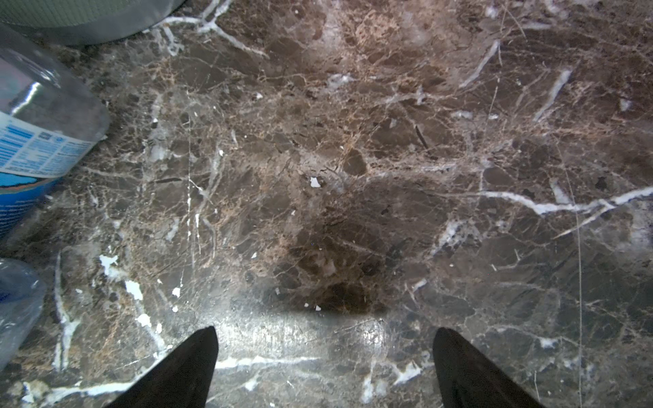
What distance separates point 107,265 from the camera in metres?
0.154

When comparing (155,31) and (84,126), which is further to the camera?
(155,31)

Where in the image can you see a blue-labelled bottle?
(35, 141)

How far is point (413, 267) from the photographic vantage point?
156 millimetres

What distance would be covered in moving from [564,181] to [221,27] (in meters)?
0.259

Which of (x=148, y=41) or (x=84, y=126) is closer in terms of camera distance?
(x=84, y=126)

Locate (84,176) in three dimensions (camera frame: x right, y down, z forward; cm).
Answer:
(-16.3, -2.2, 15.6)

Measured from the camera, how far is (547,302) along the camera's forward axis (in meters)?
0.156

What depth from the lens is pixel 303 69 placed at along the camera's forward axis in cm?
16.0

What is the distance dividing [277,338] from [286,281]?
3.6cm

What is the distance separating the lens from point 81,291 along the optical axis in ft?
0.502

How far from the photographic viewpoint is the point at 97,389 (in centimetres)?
15.1

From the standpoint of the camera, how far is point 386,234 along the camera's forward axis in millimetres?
157

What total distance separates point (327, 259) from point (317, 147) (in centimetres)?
7.2

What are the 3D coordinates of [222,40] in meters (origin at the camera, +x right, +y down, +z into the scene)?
(-0.071, -0.111, 0.160)

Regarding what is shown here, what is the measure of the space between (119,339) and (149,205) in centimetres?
8.5

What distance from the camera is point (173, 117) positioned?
6.22 inches
